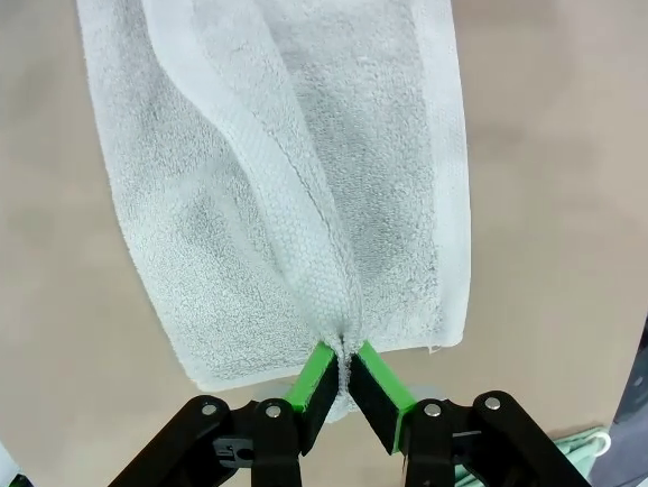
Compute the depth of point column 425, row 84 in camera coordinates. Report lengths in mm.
184 mm
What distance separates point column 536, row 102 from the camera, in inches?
7.3 in
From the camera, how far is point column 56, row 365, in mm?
242 mm
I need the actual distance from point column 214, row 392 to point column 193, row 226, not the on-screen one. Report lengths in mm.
113 mm
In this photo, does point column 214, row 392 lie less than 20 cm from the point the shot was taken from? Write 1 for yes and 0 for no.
0
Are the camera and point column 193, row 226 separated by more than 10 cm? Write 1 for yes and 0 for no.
1
